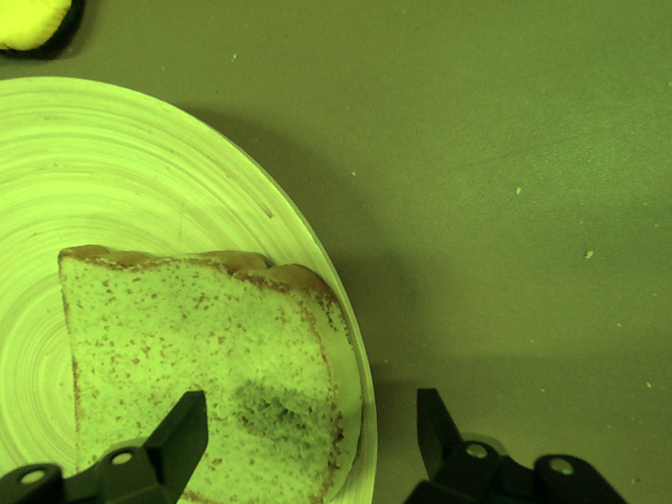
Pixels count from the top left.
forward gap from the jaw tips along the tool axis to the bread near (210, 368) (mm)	6
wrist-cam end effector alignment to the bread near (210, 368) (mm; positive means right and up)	[-42, +12]
